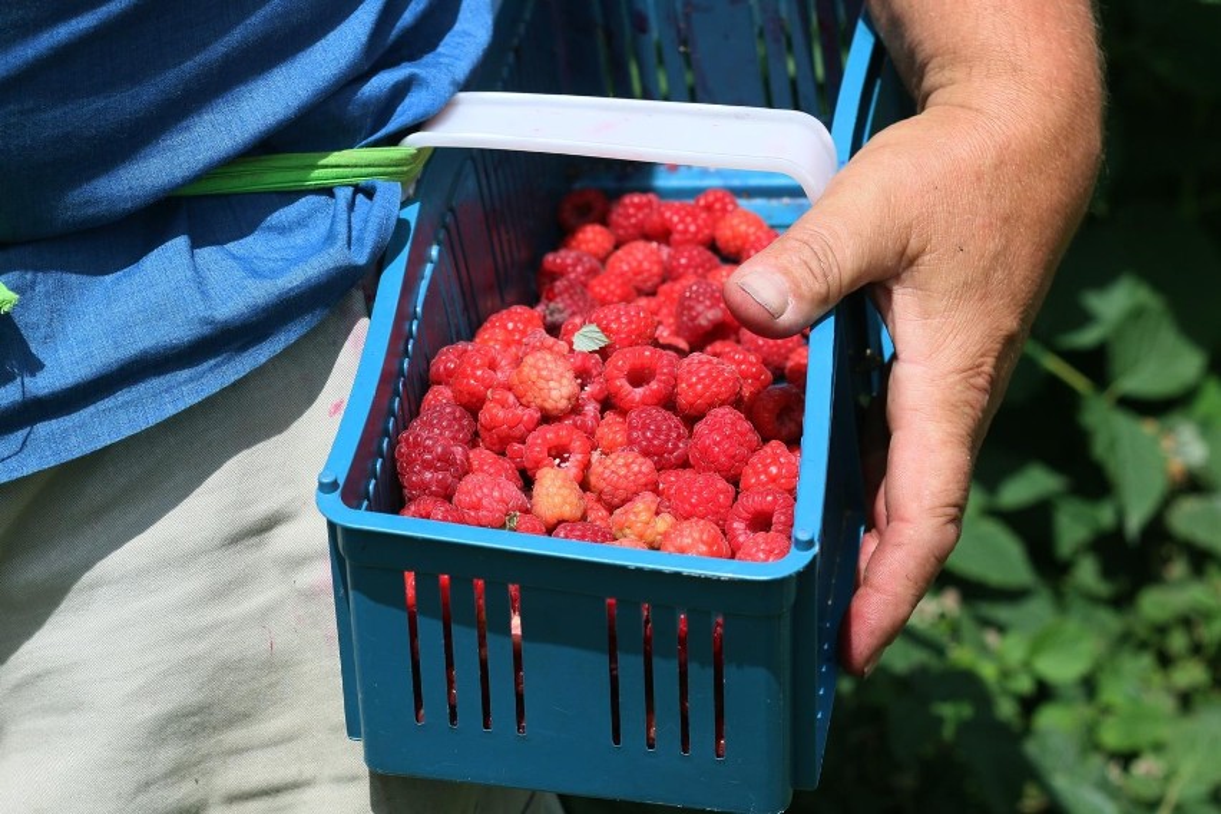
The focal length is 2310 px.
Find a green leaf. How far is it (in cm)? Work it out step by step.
Pixel: (1127, 460)
Edge pixels: (1097, 397), (1150, 518)
Size in pixels = √((1150 − 1097)² + (518 − 397)²) = 132 px
Real size ≈ 6.8 cm
Depth = focal length × real size ÷ size in pixels = 2310 × 6.8 ÷ 132 = 119.0 cm
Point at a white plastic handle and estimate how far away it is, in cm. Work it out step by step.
Pixel: (639, 132)
Edge pixels: (407, 136), (833, 149)
Size in pixels = √((833 − 407)² + (149 − 136)²) = 426 px
Real size ≈ 13.8 cm
Depth = focal length × real size ÷ size in pixels = 2310 × 13.8 ÷ 426 = 74.8 cm
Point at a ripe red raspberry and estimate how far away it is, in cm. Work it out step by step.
Pixel: (722, 443)
Edge pixels: (704, 470), (741, 414)
Size in pixels = √((741 − 704)² + (470 − 414)²) = 67 px
Real size ≈ 2.2 cm
Depth = focal length × real size ÷ size in pixels = 2310 × 2.2 ÷ 67 = 75.9 cm
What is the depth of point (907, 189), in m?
0.74
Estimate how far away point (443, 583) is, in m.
0.69
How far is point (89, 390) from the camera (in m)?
0.70
